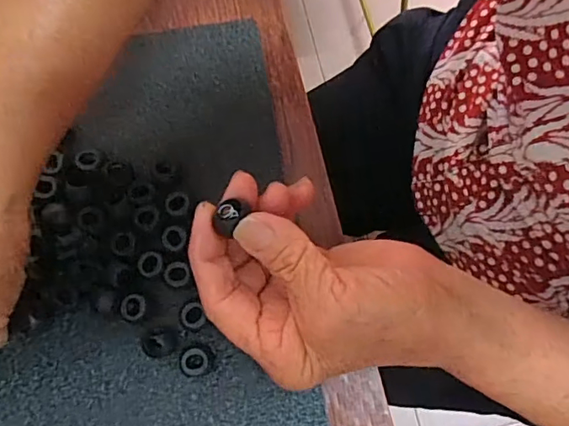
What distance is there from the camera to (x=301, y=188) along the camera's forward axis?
245 millimetres

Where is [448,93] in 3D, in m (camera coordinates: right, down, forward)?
(0.115, -0.083, 0.353)

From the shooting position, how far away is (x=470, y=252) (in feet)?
1.13

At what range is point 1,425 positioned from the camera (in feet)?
0.89

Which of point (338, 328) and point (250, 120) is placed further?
point (250, 120)

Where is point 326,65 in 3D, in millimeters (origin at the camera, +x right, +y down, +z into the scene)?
(75, -264, 903)

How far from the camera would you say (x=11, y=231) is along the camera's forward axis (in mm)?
200

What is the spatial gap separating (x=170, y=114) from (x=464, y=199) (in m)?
0.19

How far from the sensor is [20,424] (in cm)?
27.0

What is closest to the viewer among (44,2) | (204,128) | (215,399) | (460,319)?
(44,2)

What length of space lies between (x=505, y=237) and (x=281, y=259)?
0.573 ft

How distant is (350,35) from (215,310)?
0.76 meters

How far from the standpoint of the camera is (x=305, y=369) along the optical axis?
8.43 inches

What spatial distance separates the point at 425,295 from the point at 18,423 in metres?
0.22

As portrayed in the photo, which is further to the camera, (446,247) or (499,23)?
(446,247)

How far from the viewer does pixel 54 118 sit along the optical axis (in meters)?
0.20

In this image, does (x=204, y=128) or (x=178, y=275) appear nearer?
(x=178, y=275)

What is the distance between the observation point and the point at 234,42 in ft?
1.04

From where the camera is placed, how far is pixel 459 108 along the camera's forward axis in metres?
0.34

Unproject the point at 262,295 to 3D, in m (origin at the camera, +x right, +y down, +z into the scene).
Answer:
(-0.010, 0.039, 0.238)

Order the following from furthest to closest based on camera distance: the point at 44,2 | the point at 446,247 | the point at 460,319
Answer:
the point at 446,247 → the point at 460,319 → the point at 44,2

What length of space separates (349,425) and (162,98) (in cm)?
21.6

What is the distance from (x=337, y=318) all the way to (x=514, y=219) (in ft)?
0.56
